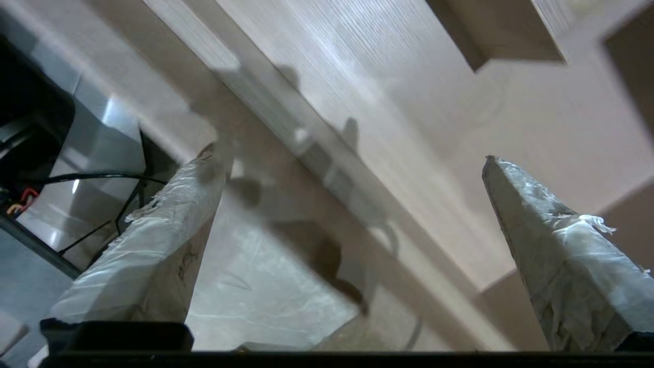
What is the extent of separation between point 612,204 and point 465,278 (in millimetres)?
195

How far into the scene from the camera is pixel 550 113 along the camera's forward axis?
352 mm

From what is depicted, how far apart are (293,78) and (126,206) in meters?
0.265

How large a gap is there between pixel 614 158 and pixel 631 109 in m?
0.055

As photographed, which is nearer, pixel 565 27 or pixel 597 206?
pixel 565 27

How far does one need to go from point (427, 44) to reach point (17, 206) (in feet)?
1.738

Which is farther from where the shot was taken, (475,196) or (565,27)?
(475,196)

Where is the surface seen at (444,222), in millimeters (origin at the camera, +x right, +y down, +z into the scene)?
(140, 45, 397)

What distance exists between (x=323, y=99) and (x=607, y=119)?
309 mm

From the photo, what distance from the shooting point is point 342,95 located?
342 millimetres

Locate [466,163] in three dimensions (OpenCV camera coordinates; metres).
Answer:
(0.156, -0.023, 0.371)

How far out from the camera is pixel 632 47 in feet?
1.080

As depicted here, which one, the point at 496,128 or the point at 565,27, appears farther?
the point at 496,128

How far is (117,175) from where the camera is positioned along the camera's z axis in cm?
38.1

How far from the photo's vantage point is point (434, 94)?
1.126 ft

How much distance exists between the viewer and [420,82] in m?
0.338

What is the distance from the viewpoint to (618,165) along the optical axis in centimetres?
37.3

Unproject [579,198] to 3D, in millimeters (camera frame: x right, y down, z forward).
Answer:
(299, 16, 387)

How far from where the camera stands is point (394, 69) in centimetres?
33.3

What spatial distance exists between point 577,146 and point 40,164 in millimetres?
636

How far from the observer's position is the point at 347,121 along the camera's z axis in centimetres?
35.2
